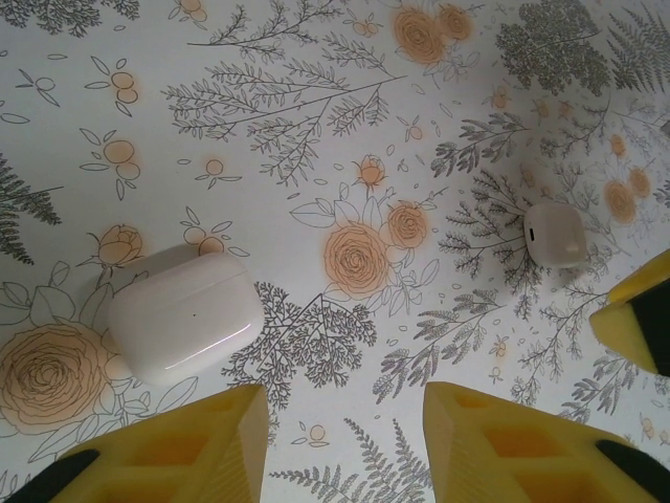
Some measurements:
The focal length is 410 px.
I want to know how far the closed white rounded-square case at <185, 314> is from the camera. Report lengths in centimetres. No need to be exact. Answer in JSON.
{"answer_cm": 16}

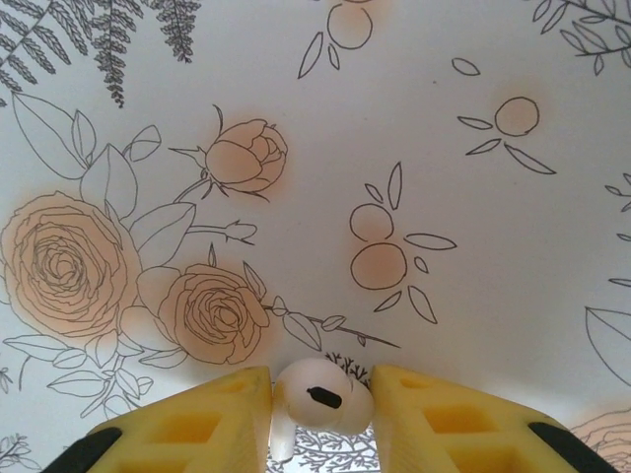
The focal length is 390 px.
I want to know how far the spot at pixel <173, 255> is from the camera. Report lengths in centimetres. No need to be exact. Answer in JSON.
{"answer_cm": 9}

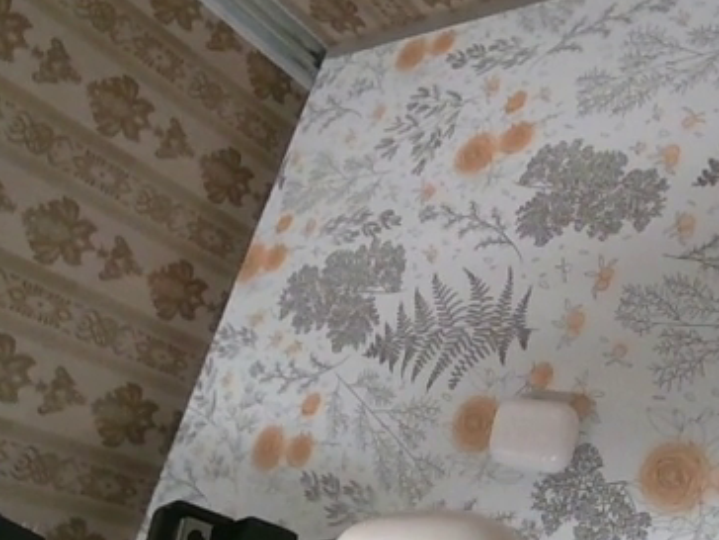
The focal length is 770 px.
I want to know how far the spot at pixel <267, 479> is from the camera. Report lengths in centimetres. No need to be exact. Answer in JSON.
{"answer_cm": 65}

